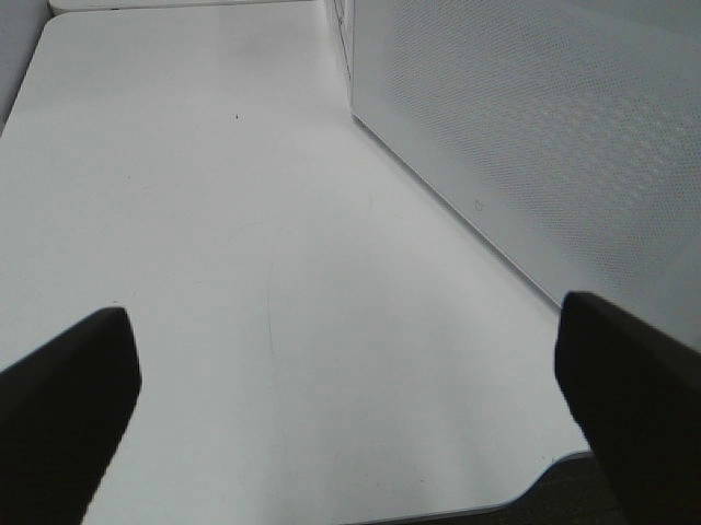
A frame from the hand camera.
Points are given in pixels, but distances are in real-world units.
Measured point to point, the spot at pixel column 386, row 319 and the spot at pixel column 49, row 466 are 32 cm apart.
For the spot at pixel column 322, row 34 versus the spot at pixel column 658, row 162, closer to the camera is the spot at pixel column 658, row 162.
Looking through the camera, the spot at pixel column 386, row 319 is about 40 cm away.
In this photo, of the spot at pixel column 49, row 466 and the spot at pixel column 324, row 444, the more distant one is the spot at pixel column 324, row 444.
